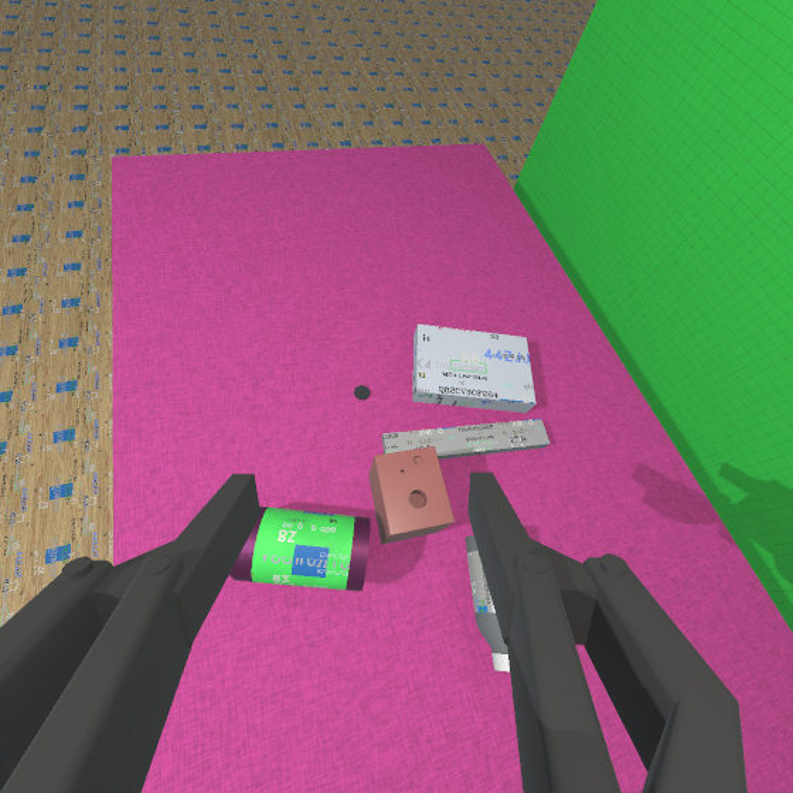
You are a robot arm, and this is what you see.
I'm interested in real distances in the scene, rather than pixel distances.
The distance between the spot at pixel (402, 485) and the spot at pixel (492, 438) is 15.2 centimetres.
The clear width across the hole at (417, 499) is 1.8 centimetres.
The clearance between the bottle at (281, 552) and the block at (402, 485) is 1.1 centimetres.
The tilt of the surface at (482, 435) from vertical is 90°.
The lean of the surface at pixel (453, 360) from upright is 90°.
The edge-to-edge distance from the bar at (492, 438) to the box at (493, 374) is 1.5 centimetres.
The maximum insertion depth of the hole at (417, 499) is 1.4 centimetres.
